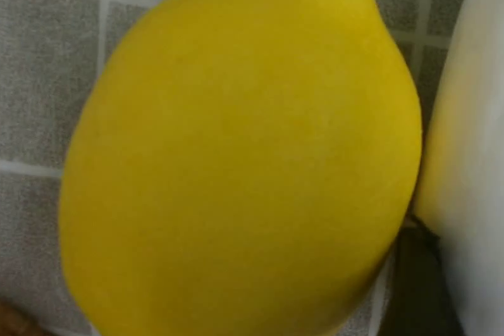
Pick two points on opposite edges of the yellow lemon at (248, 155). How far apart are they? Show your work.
Real size ~ 6.3 cm
Edge pixels: (67, 155), (419, 155)
Apparent size = 419 - 67 = 352 px
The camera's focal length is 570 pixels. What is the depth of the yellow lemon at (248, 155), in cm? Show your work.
Distance = focal length * real size / apparent size = 570 * 6.3 / 352 = 10.2 cm
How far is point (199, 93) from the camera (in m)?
0.094
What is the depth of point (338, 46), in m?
0.096
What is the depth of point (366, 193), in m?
0.098
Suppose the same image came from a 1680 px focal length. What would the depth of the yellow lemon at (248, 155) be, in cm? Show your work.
Distance = focal length * real size / apparent size = 1680 * 6.3 / 352 = 30.1 cm
